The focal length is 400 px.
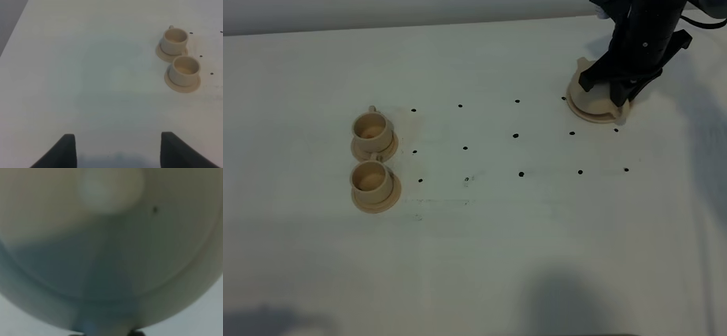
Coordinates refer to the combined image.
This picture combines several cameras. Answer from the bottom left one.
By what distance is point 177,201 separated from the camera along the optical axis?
17.2 centimetres

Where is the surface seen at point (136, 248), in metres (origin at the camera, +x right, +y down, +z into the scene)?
(0.011, -0.002, 0.174)

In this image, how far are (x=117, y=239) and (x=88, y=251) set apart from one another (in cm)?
1.3

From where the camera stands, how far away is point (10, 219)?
169 mm

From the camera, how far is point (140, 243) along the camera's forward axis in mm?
174

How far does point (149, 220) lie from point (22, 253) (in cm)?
5.6

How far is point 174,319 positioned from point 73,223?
0.078 metres

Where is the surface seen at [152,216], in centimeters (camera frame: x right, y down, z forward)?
(1.7, -1.5, 17.2)

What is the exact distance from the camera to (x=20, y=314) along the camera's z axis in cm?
20.4

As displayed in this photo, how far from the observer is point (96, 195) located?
167 mm

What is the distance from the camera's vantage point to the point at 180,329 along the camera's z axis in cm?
21.0

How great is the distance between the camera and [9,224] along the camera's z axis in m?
0.169

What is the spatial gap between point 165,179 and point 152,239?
0.026 m

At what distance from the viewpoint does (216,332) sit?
0.212 m
